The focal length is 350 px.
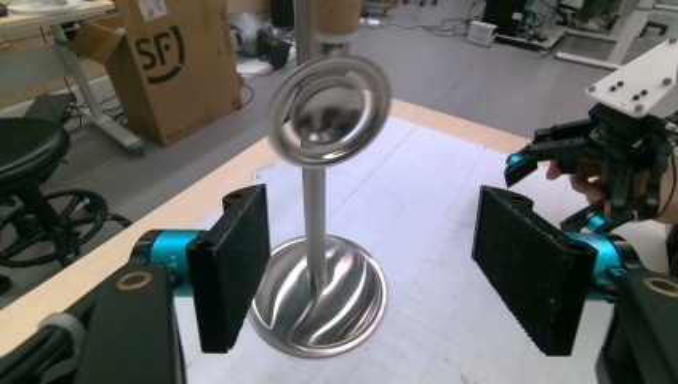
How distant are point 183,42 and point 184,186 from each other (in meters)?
0.646

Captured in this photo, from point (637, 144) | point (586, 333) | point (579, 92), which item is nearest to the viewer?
point (637, 144)

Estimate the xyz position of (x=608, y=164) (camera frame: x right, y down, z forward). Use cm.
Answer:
(26.0, -2.6, 32.9)

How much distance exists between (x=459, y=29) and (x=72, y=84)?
3161mm

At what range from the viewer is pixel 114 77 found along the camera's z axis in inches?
60.74

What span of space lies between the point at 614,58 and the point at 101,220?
3622 mm

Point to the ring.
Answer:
(328, 112)

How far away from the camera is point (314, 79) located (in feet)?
0.668

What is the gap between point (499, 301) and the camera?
365 millimetres

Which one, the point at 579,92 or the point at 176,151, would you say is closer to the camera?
the point at 176,151

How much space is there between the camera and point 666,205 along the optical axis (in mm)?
319

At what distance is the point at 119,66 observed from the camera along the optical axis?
146.2cm

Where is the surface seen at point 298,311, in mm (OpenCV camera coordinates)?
(-39, 118, 341)

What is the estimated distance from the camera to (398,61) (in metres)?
2.681

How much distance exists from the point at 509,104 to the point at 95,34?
2199mm

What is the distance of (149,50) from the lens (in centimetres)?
140.7

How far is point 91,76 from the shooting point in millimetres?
2191

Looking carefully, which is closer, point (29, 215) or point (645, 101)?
point (645, 101)
